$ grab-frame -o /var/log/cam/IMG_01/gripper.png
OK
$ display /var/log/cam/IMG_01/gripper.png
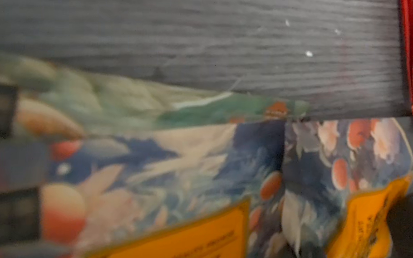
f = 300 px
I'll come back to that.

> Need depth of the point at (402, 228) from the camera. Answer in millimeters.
about 96 mm
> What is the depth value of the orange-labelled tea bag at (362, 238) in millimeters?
about 92 mm
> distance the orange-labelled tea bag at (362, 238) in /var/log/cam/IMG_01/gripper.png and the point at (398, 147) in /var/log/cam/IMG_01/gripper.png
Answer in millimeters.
about 31 mm
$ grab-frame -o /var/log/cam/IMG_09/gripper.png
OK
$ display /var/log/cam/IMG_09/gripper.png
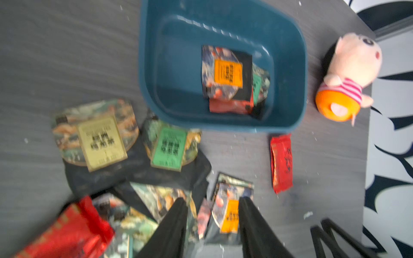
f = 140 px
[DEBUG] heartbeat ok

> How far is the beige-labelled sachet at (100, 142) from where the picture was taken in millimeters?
about 160 mm
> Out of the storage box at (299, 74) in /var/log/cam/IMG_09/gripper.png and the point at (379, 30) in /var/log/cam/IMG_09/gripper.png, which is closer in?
the storage box at (299, 74) in /var/log/cam/IMG_09/gripper.png
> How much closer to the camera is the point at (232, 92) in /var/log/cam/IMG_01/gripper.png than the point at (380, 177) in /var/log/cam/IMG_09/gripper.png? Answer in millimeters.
411 mm
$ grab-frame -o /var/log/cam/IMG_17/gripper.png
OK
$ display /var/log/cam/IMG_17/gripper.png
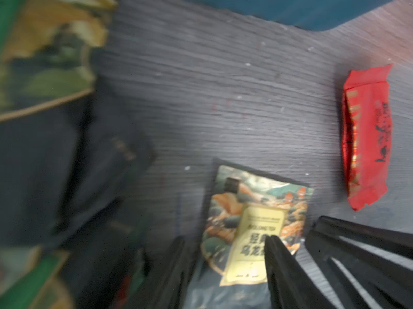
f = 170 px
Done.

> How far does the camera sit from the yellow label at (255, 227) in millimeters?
about 111 mm
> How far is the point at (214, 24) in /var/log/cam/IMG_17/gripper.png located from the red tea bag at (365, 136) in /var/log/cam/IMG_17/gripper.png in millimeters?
about 135 mm
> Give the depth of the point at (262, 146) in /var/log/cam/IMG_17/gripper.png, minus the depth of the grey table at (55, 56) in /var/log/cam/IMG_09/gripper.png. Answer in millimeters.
-48 mm
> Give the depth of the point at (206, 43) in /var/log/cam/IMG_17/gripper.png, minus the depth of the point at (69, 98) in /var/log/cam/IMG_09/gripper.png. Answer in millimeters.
-71 mm
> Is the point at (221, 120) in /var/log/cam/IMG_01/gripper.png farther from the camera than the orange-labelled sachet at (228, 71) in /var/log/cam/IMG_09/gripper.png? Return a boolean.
false
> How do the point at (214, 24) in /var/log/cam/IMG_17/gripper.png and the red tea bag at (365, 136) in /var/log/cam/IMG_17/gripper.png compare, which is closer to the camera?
the point at (214, 24) in /var/log/cam/IMG_17/gripper.png
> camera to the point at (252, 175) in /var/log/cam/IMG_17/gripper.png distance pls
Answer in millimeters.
about 107 mm
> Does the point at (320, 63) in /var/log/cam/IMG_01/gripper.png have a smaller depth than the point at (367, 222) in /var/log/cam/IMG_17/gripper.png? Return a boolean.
true
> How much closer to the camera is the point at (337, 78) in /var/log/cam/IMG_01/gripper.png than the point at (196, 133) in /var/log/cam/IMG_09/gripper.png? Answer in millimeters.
119 mm
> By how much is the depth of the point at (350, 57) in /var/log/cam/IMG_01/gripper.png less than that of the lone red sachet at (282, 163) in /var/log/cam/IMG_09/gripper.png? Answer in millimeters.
201 mm
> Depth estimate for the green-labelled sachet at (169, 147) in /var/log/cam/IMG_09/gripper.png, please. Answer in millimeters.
about 186 mm
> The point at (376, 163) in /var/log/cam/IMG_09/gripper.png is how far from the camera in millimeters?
about 501 mm
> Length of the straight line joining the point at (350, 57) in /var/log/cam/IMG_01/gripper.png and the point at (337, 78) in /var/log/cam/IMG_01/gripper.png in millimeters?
about 7 mm
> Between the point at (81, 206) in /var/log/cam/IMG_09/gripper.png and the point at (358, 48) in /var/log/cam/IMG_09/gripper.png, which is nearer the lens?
the point at (81, 206) in /var/log/cam/IMG_09/gripper.png
